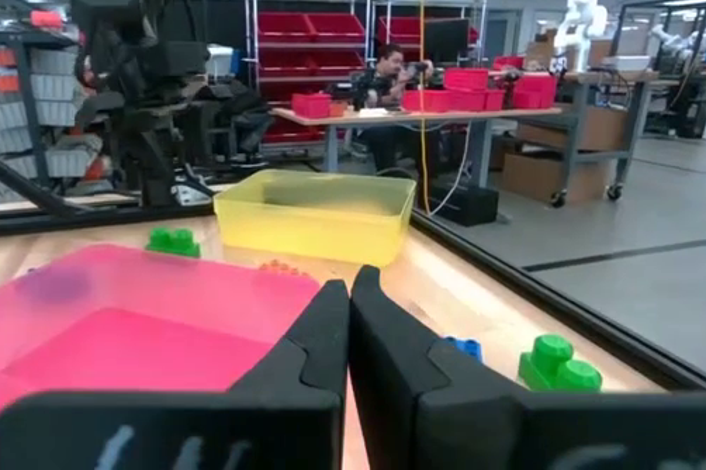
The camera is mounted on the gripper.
Operator: To put the green block seen at [552, 372] where the pink tray seen at [130, 320] is, should it go right or left in the photo?
Robot: left
Operator: what vertical direction in the picture gets the gripper closer to the pink tray seen at [130, 320], down or up?
Robot: down
Operator: If we drive the gripper forward 30 centimeters, do the fingertips go past the point where they'd be even with the green block seen at [552, 372]? Reply YES or NO.
Robot: YES
